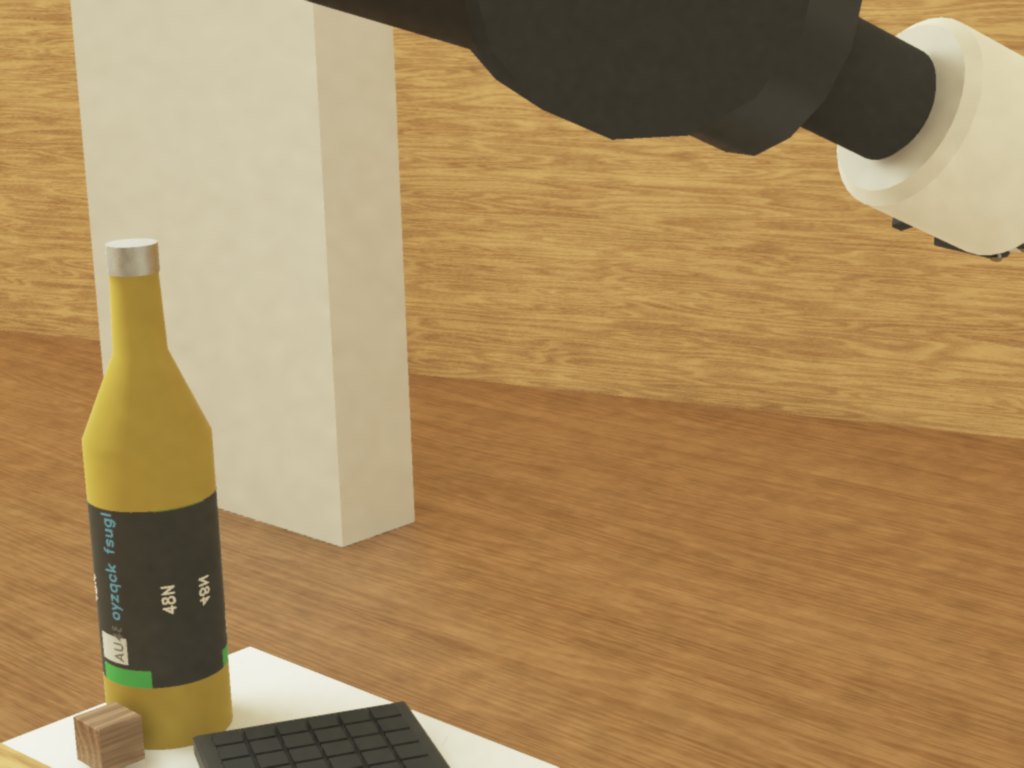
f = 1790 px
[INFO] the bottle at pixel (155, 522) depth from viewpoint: 103.8 centimetres
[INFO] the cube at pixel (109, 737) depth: 104.1 centimetres
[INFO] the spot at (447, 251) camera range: 438.4 centimetres
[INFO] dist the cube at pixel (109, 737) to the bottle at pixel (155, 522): 12.8 centimetres
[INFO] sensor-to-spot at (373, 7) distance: 55.5 centimetres
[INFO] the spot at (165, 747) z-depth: 107.3 centimetres
